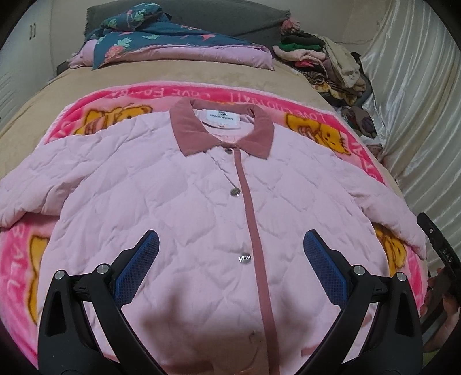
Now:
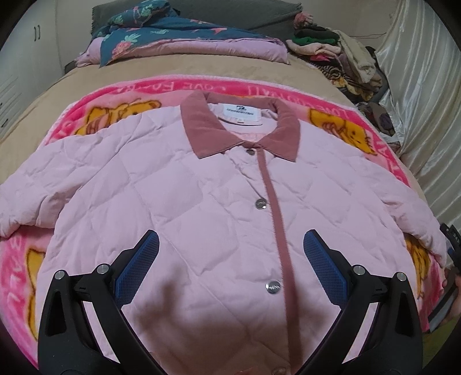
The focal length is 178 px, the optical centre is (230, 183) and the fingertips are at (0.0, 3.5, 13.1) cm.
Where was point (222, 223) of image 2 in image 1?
[202, 206]
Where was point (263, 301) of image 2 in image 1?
[236, 267]
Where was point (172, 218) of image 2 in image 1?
[164, 203]
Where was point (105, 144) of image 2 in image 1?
[105, 142]
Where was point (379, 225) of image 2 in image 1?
[345, 213]
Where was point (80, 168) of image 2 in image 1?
[84, 163]
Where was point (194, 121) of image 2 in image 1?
[182, 125]
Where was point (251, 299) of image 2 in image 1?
[227, 266]
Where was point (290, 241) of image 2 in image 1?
[260, 222]
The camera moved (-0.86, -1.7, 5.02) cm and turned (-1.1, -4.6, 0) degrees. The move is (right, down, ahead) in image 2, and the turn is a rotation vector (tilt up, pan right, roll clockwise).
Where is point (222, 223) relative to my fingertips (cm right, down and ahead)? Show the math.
In image 1: (202, 206)
Lens distortion: small
Without the rotation = (202, 206) rotated by (1.1, 4.6, 0) degrees = (217, 202)
Parallax in y = 202 - 223 = -21 px
Pixels from centre = 202 - 183 = 19 px
Depth = (focal length × move down - pixels from centre × move ahead) / parallax = (178 × (-1.7) - 19 × 5.02) / (-21) = (-302.6 - 95.38) / (-21) = -397.98 / (-21) = 19.0 cm
Right of the camera = (x - centre x) × depth / focal length = (222 - 230) × 19.0 / 178 = -0.9 cm
Down from the camera = (y - centre y) × depth / focal length = (223 - 183) × 19.0 / 178 = 4.3 cm
From the fingertips = (right, down, depth) - fingertips = (-0.9, 4.3, 19.0) - (0.0, 3.5, 13.1) = (-0.9, 0.8, 5.9) cm
Between the fingers? no
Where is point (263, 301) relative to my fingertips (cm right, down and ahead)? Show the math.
In image 1: (236, 267)
Lens distortion: too large to triangulate
Depth by eye ≈ 14.4 cm
Right of the camera ≈ 3.2 cm
Down from the camera ≈ 11.6 cm
From the fingertips = (right, down, depth) - fingertips = (3.2, 11.6, 14.4) - (0.0, 3.5, 13.1) = (3.2, 8.1, 1.3) cm
Between the fingers? no
